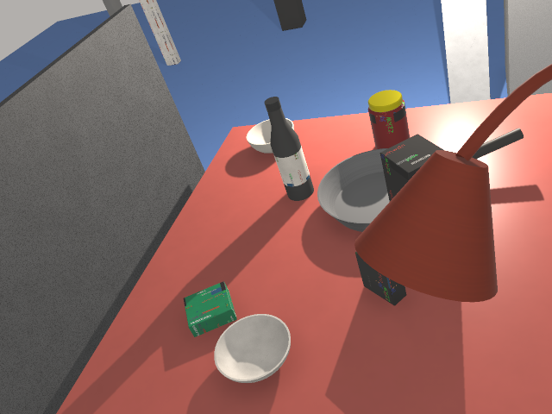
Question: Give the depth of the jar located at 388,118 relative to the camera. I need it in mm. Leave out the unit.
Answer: 1121

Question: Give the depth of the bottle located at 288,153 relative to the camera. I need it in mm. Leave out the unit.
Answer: 1067

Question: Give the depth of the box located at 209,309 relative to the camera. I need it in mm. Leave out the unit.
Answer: 920

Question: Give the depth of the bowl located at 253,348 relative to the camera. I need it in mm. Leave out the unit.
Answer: 856

